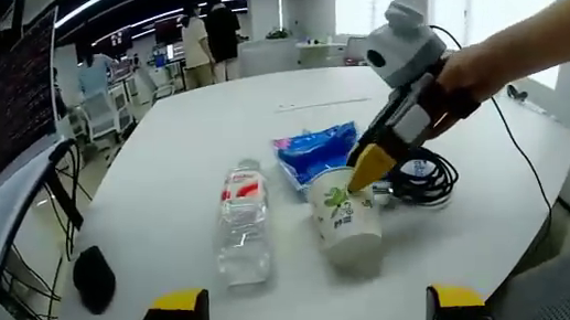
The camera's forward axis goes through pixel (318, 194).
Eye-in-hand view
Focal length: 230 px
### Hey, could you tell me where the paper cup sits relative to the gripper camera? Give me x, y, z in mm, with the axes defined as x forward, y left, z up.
(209, -26, -27)

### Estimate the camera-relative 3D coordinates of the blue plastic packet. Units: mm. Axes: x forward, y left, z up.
(309, 18, 45)

